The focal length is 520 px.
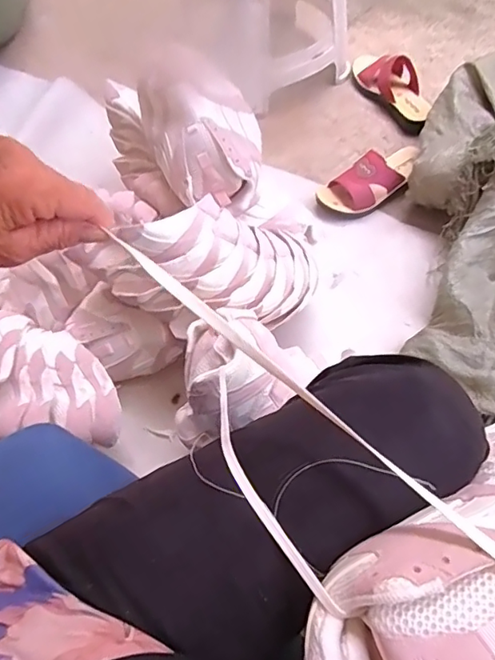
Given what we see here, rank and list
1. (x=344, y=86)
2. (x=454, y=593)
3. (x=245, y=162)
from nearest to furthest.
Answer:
(x=454, y=593) < (x=245, y=162) < (x=344, y=86)

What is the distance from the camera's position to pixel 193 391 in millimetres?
592

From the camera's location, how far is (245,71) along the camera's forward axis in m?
1.042

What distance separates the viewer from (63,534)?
1.171 ft

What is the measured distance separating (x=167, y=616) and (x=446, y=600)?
0.153 m

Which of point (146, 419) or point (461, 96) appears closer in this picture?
point (146, 419)

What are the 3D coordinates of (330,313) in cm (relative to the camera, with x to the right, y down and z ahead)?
(13.9, -2.7, 87.7)

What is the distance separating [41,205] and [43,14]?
132.1 centimetres

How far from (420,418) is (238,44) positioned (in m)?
0.935

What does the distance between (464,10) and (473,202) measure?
2.204ft

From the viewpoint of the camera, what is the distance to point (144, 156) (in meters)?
0.881

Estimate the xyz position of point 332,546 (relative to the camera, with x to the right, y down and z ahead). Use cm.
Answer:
(4.9, 12.6, 29.8)

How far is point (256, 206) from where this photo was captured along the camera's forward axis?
833 millimetres

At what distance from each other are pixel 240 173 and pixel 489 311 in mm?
449

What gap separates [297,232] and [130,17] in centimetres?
87.5

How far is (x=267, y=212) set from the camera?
846 millimetres

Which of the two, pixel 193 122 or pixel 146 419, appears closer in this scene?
pixel 193 122

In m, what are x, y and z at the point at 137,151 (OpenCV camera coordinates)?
(-0.182, -0.294, 0.879)

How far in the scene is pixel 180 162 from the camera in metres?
0.737

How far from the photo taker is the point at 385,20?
1231mm

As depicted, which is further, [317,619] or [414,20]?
[414,20]

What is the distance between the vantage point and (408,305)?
2.945ft

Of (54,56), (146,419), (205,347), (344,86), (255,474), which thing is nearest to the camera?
(255,474)
